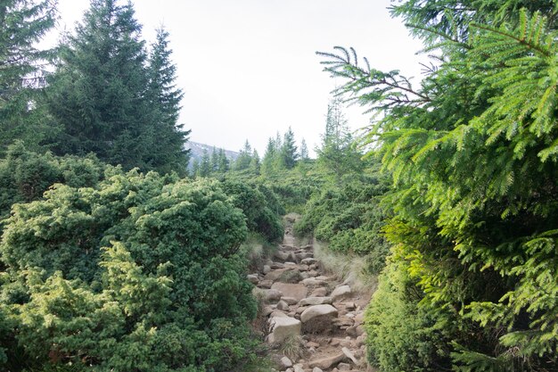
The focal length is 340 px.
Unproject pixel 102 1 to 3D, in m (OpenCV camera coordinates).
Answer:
(-8.11, -8.50, 15.47)

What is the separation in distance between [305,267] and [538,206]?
791 cm

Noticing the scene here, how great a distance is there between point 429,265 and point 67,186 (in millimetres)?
5207

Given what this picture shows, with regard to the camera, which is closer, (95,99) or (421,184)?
(421,184)

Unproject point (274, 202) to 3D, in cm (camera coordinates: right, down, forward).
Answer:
(-19, 76, 1589)

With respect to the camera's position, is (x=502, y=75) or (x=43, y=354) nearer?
(x=502, y=75)

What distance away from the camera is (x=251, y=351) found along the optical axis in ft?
14.3

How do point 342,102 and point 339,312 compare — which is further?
point 339,312

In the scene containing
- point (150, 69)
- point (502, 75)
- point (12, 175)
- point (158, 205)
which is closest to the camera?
point (502, 75)

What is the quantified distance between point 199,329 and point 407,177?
3.17m

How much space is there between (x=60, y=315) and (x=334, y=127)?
22639 millimetres

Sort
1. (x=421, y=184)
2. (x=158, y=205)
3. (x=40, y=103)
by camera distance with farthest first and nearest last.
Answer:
(x=40, y=103) > (x=158, y=205) > (x=421, y=184)

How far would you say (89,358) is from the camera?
3334 mm

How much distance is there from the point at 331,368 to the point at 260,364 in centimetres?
148

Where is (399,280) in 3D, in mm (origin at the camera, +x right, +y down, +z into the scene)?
(1545, 1209, 4297)

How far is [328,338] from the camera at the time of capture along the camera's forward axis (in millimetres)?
6164

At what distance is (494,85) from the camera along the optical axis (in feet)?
6.82

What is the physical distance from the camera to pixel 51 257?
440cm

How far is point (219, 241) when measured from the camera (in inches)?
191

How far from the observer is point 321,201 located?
43.2 feet

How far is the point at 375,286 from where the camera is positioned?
7113 mm

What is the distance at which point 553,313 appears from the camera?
2352mm

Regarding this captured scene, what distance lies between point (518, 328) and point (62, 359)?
14.2 feet
